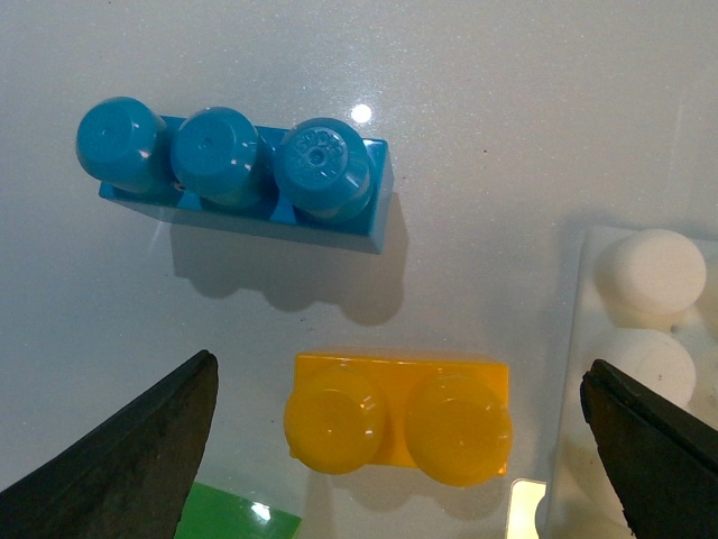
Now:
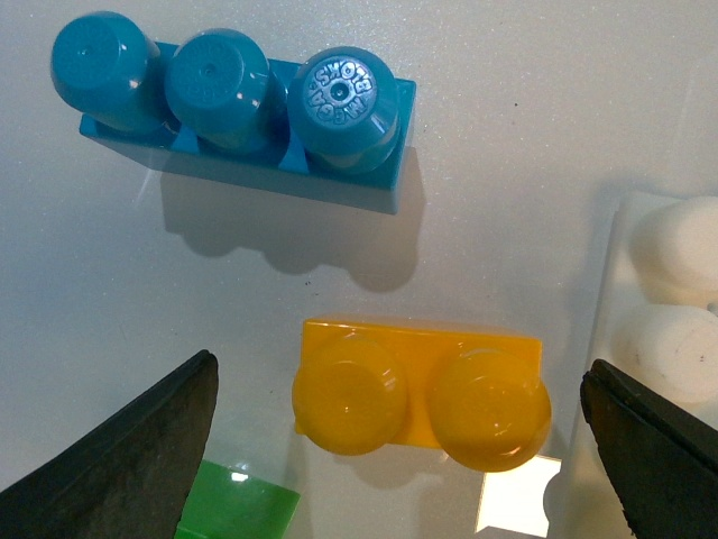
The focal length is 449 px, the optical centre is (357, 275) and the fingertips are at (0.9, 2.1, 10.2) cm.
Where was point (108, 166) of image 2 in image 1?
[124, 221]
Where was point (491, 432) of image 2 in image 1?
[458, 450]
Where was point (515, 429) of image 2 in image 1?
[479, 447]
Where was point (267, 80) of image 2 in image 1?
[257, 147]
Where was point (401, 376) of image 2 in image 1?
[381, 402]
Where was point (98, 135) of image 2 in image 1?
[115, 197]
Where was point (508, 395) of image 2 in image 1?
[472, 416]
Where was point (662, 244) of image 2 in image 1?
[619, 273]
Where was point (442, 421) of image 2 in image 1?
[415, 441]
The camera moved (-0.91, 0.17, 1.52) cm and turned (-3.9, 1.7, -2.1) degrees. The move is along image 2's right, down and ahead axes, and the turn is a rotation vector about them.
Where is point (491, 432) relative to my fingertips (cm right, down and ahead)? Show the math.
Match in image 1: (458, 450)
Lens distortion: small
Without the rotation = (458, 450) rotated by (3.9, -1.7, 2.1) degrees = (436, 418)
Parallax in x = 436 - 491 = -55 px
Pixels from centre = 436 - 357 = 79 px
Depth = (focal length * move right - pixels from centre * move ahead) / parallax = (449 * (-0.91) - 79 * 1.52) / (-55) = (-408.59 - 120.08) / (-55) = -528.67 / (-55) = 9.6 cm
Right of the camera = (x - centre x) * depth / focal length = (491 - 357) * 9.6 / 449 = 2.9 cm
Down from the camera = (y - centre y) * depth / focal length = (432 - 275) * 9.6 / 449 = 3.4 cm
Offset = (right, down, depth) - fingertips = (2.9, 3.4, 9.6) - (0.9, 2.1, 10.2) = (2.0, 1.3, -0.6) cm
Between the fingers? maybe
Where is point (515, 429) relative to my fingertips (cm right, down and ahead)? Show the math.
Match in image 1: (479, 447)
Lens distortion: small
Without the rotation = (479, 447) rotated by (3.9, -1.7, 2.1) degrees = (457, 416)
Parallax in x = 457 - 515 = -58 px
Pixels from centre = 457 - 357 = 100 px
Depth = (focal length * move right - pixels from centre * move ahead) / parallax = (449 * (-0.91) - 100 * 1.52) / (-58) = (-408.59 - 152) / (-58) = -560.59 / (-58) = 9.7 cm
Right of the camera = (x - centre x) * depth / focal length = (515 - 357) * 9.7 / 449 = 3.4 cm
Down from the camera = (y - centre y) * depth / focal length = (429 - 275) * 9.7 / 449 = 3.3 cm
Offset = (right, down, depth) - fingertips = (3.4, 3.3, 9.7) - (0.9, 2.1, 10.2) = (2.5, 1.2, -0.5) cm
Between the fingers? maybe
